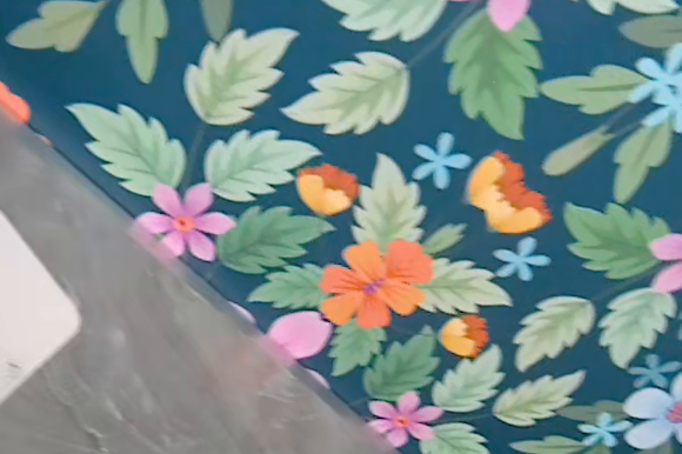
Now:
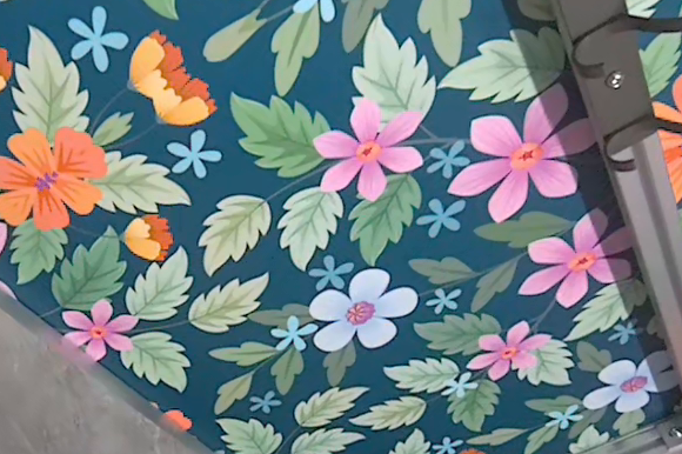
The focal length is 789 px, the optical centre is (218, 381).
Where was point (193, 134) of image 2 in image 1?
[522, 241]
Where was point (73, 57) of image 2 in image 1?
[415, 177]
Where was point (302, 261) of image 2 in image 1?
[623, 359]
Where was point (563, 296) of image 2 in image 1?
out of view
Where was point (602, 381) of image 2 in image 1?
out of view
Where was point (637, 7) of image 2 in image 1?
out of view
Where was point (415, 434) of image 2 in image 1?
out of view
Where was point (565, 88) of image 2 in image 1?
out of view
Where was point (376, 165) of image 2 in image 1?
out of view
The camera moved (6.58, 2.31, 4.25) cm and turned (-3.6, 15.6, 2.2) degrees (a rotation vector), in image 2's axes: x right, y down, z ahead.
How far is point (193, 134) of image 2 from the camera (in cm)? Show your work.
Match in image 1: (522, 241)
Lens distortion: small, but non-square pixels can throw off triangulation
Estimated depth ≈ 50.0 cm
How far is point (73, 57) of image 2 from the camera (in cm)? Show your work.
Match in image 1: (415, 177)
Lens distortion: small, but non-square pixels can throw off triangulation
Estimated depth ≈ 45.4 cm
